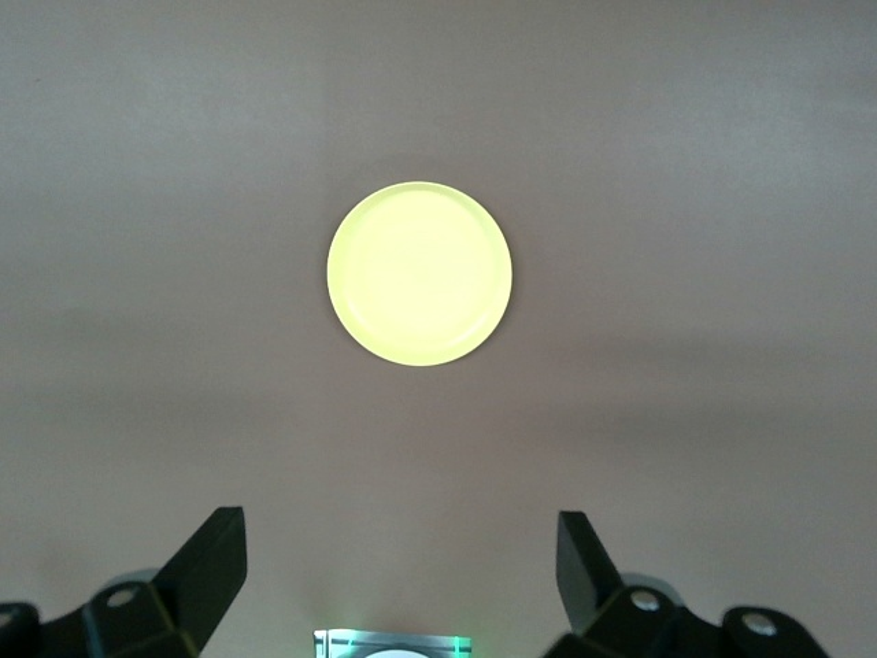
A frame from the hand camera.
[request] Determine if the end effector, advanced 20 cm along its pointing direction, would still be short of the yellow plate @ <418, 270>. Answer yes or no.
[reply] yes
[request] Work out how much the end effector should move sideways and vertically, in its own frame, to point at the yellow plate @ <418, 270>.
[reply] left by 0.9 cm / up by 7.7 cm
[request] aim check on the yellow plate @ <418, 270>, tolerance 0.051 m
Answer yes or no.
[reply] no
